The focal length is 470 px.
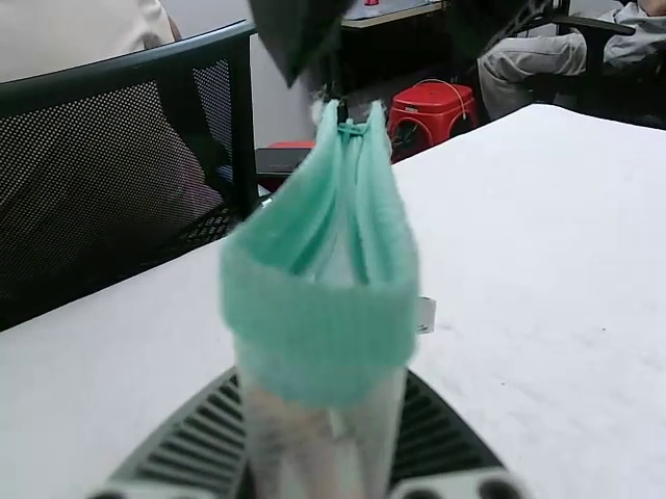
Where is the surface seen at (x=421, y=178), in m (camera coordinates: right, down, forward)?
(0.091, -0.075, 0.490)

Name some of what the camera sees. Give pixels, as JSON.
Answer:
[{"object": "mint pouch", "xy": [322, 303]}]

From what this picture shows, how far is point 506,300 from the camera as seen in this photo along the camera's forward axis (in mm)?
336

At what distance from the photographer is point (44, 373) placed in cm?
33.2

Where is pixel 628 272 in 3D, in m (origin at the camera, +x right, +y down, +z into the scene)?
(0.214, 0.017, 0.344)

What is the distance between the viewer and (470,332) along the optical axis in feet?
1.041

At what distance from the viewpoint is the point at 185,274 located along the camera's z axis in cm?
40.5

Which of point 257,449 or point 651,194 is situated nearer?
point 257,449

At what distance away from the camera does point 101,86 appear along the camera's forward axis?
0.493m

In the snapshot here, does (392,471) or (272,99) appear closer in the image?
(392,471)

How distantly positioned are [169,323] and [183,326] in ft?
0.045

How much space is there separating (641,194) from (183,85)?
486mm

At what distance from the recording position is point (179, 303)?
0.376 m

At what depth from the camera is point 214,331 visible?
13.60 inches

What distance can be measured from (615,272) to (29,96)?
0.545 metres

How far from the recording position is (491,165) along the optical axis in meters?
0.495

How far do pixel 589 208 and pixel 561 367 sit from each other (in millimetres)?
188
